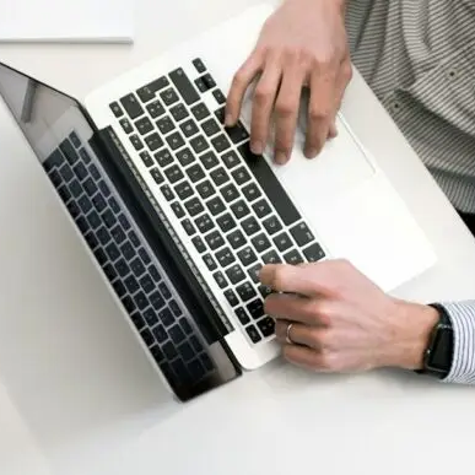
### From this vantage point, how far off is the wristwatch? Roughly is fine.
112 centimeters.

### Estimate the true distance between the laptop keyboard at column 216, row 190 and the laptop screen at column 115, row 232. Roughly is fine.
11 centimeters.

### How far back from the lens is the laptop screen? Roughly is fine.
112 centimeters.

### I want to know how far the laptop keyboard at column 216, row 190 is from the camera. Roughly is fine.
117 centimeters.

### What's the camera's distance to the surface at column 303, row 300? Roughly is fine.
111 centimeters.

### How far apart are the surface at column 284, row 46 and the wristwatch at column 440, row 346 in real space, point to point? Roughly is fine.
31 centimeters.

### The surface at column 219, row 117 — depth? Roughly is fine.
119 centimeters.

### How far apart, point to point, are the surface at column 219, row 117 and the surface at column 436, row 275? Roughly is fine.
25 centimeters.

